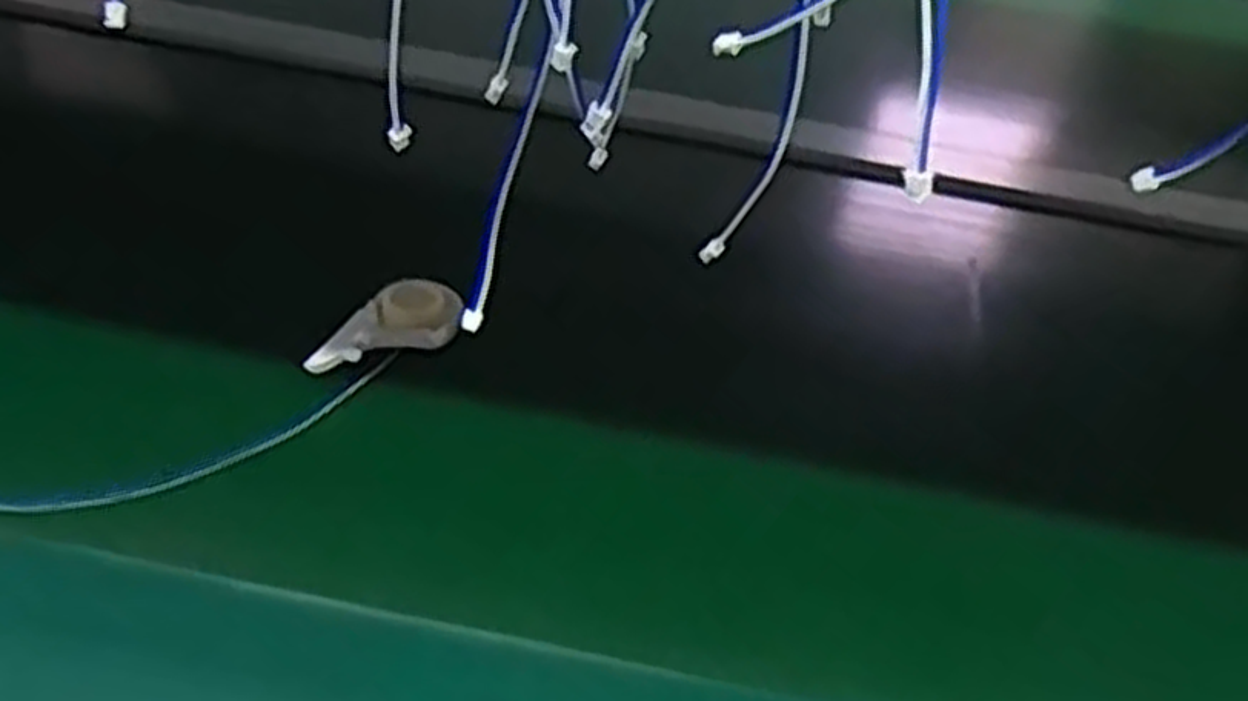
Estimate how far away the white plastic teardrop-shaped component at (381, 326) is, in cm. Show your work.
Opposite edges: (302, 362), (458, 329)
True size ≈ 8.0 cm
Size in pixels = √((458 − 302)² + (362 − 329)²) = 159 px
Focal length ≈ 1180 px
Distance = focal length × true size ÷ size in pixels = 1180 × 8.0 ÷ 159 = 59.4 cm
